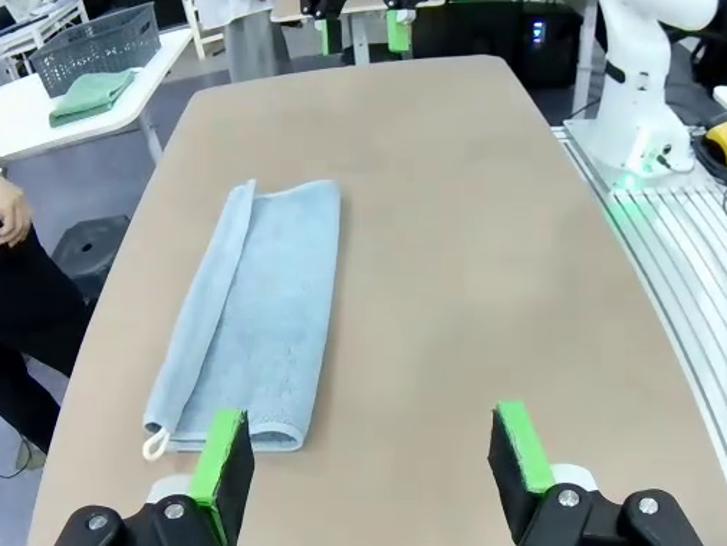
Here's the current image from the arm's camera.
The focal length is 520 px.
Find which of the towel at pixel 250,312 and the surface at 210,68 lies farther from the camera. The surface at 210,68
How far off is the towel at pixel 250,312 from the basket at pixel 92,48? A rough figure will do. 95 centimetres
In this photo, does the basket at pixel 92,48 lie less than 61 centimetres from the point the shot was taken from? No
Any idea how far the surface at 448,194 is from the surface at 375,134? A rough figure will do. 18 centimetres
